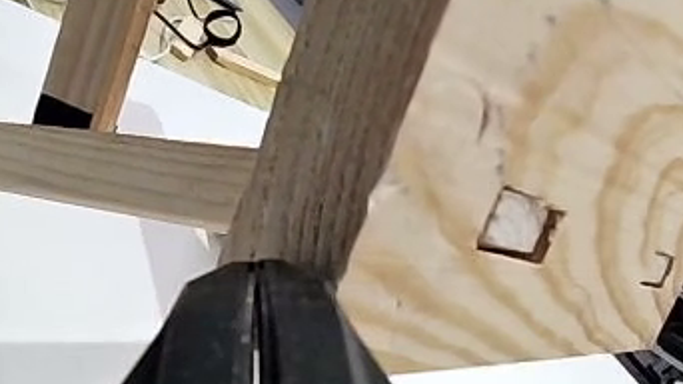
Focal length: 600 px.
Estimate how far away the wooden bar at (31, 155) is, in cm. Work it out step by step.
Real span ≈ 1.7 cm
Edge pixels: (28, 194), (35, 127)
Span in pixels = √((35 - 28)² + (194 - 127)²) = 67 px
Depth = focal length × real span / span in pixels = 600 × 1.7 / 67 = 15.2 cm
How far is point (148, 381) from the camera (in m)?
0.068
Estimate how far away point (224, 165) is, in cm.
11.2
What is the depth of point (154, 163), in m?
0.126
